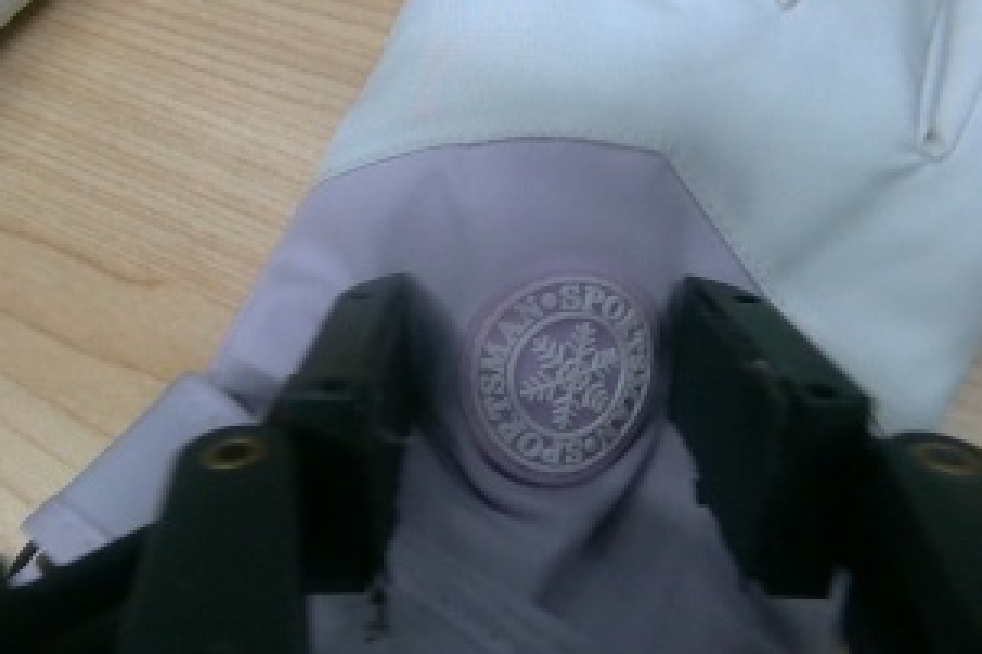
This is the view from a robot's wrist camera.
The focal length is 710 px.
Question: When the glove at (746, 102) is moved to the round snowflake badge, does it go right or left in the photo?
Answer: left

Question: To place the round snowflake badge at the glove, would a person move it down or up in the picture?
Answer: up

Question: In terms of width, is the round snowflake badge larger than 0.01 metres? Return a boolean.
Answer: true

